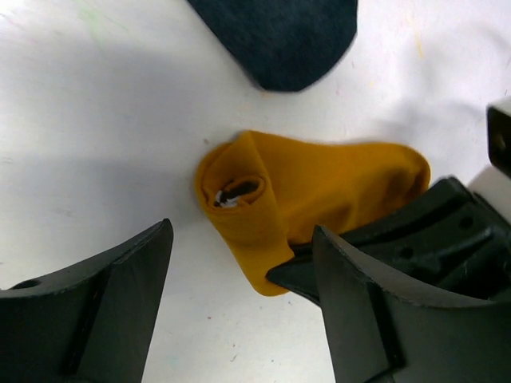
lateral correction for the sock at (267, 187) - Right
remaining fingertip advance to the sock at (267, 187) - 3.0 centimetres
